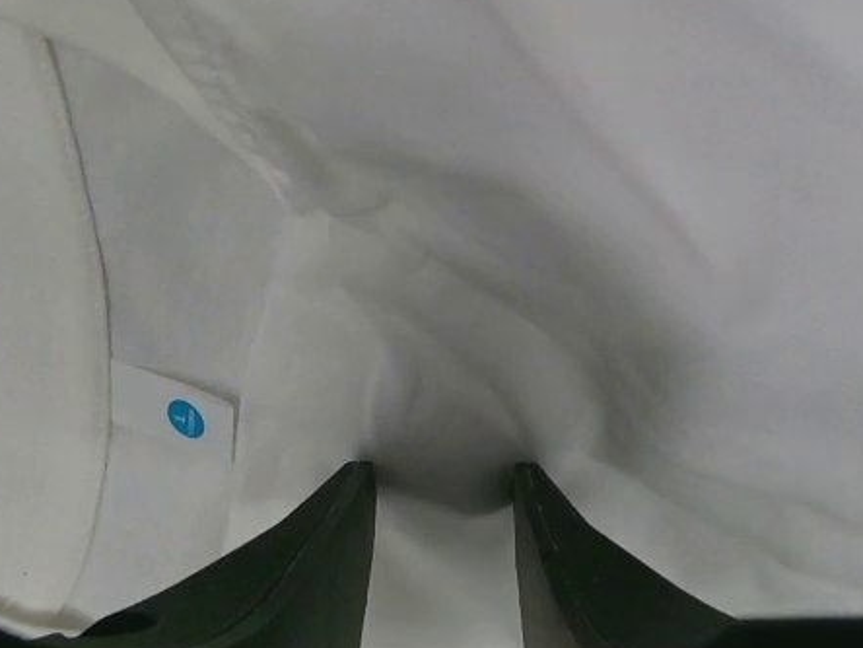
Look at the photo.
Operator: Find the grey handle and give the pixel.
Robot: not visible
Operator: How far is the small white tag at 193,421 from the end of the gripper fingers? I need it in mm.
Robot: approx. 53 mm
